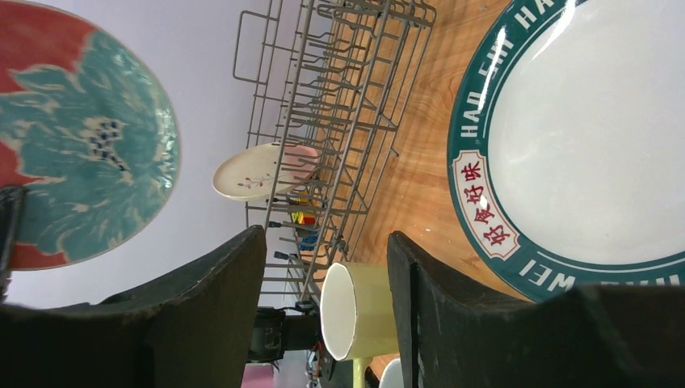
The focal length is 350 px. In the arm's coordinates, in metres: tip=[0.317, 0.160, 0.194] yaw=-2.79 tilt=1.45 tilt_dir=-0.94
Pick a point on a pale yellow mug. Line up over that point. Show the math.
Pale yellow mug: pixel (358, 318)
Going straight down, the gripper lands at: (556, 257)
Error right in the picture ≈ -0.122 m
Error up in the picture ≈ -0.030 m
Picture right, in the arm's axes = (cos(yaw), sin(yaw)) = (cos(-2.79), sin(-2.79)) = (-0.939, -0.344)
Picture up, in the arm's axes = (-sin(yaw), cos(yaw)) = (0.344, -0.939)
Move = error right × picture right + error up × picture up = -0.122 × (-0.939, -0.344) + (-0.030) × (0.344, -0.939) = (0.104, 0.070) m
Goal = tip + move = (0.317, 0.160) + (0.104, 0.070) = (0.421, 0.230) m
Distance to move = √(0.104² + 0.070²) = 0.125 m
Lined up to begin with (within 0.02 m)? 0.125 ≥ 0.02, so no
